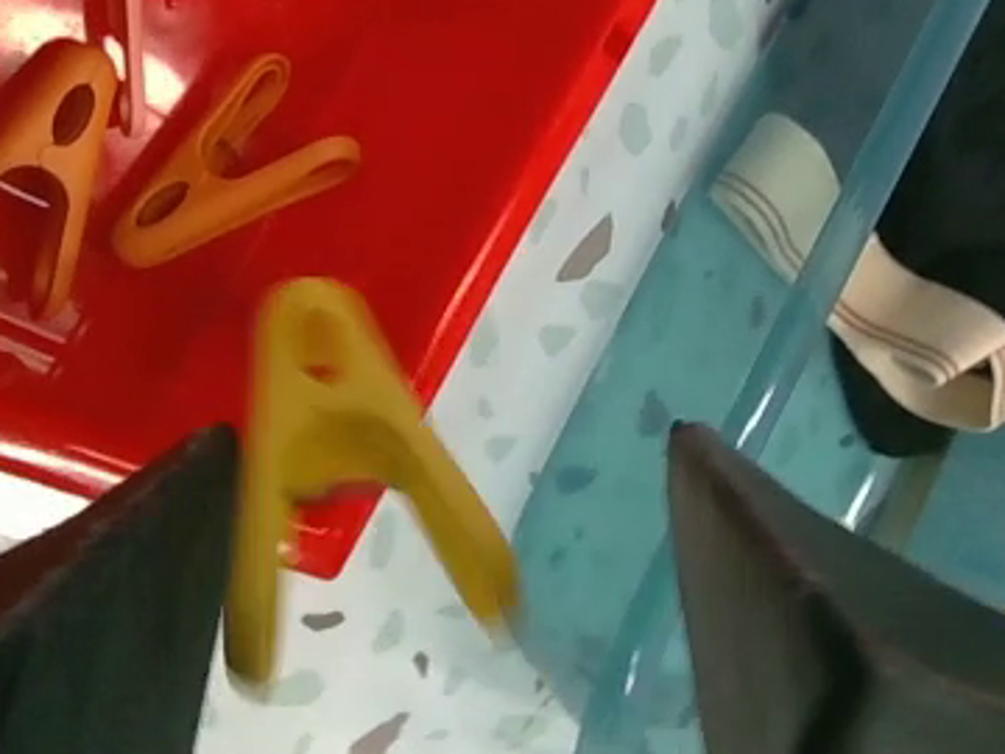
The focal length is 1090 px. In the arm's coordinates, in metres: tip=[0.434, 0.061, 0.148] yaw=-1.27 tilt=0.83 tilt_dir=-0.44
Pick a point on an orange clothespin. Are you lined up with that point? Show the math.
Orange clothespin: at (194, 199)
Where the gripper would land, going straight down: (145, 248)
Gap right in the picture ~ 0.011 m
Gap up in the picture ~ 0.010 m
Picture right, in the arm's axes = (cos(yaw), sin(yaw)) = (cos(-1.27), sin(-1.27)) = (0.296, -0.955)
Picture up, in the arm's axes = (-sin(yaw), cos(yaw)) = (0.955, 0.296)
Move = gap right * picture right + gap up * picture up = 0.011 * (0.296, -0.955) + 0.010 * (0.955, 0.296) = (0.013, -0.008) m
New position = tip + move = (0.434, 0.061) + (0.013, -0.008) = (0.447, 0.053) m
Distance to move = sqrt(0.013**2 + (-0.008)**2) = 0.015 m
Lined up (within 0.02 m)? 0.015 < 0.02, so yes
